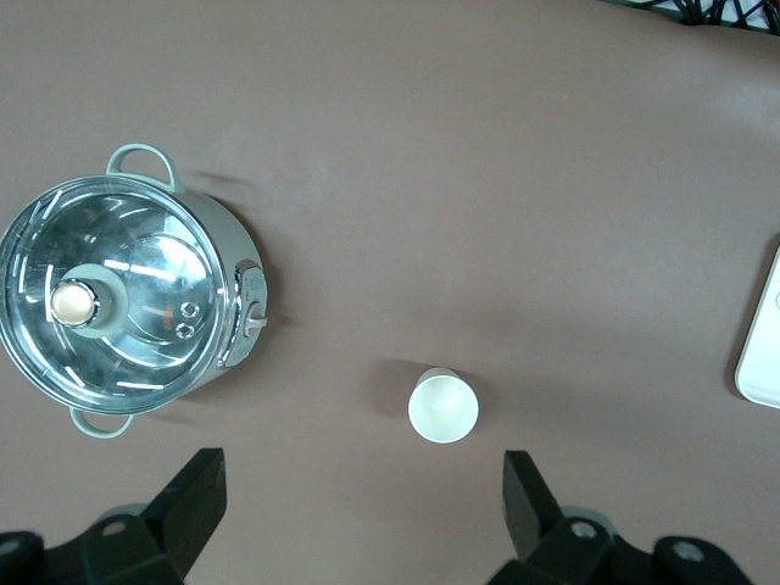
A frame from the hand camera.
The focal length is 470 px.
To be in line with the cup, the fingertips should slide 64 millimetres right.
The forward distance from the fingertips along the tool axis to the cup is 354 millimetres.
